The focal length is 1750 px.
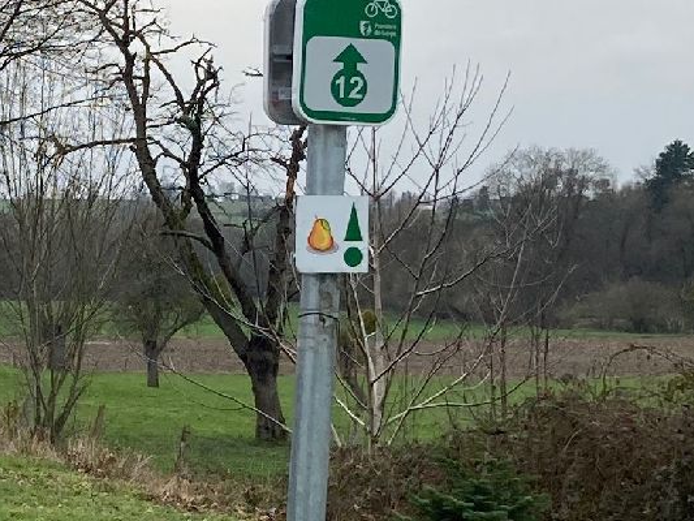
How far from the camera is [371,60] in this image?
15.4 ft

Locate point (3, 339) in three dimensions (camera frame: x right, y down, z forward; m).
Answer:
(-4.91, 1.13, 24.75)

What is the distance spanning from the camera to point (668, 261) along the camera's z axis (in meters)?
51.7

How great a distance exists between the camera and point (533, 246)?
42.8 ft

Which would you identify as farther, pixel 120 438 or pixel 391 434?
pixel 120 438

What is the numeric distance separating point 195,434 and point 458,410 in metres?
19.6

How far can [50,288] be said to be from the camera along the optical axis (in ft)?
67.6

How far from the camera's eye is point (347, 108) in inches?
183

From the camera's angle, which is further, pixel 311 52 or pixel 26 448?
pixel 26 448

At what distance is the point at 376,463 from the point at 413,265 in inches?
82.2

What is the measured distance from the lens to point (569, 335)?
16.8 m

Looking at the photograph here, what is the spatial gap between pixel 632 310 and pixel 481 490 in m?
28.0

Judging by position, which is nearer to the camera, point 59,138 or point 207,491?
point 207,491

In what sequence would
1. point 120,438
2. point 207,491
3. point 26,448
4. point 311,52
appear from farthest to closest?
point 120,438
point 26,448
point 207,491
point 311,52

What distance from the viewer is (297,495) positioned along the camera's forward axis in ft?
16.2

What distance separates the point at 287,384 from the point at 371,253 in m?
26.5

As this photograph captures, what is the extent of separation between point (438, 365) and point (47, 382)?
63.0 feet

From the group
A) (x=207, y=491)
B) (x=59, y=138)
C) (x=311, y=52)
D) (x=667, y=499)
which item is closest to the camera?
(x=311, y=52)

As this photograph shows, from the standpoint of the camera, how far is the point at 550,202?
12.5 m

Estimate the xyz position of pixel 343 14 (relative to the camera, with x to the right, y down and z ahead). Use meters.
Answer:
(-0.01, -0.64, 4.59)

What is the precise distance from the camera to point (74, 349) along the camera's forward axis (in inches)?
821

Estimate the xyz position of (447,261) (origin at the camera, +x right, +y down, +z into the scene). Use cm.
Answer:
(76, 1, 1385)

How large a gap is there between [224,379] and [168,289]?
9.99 metres
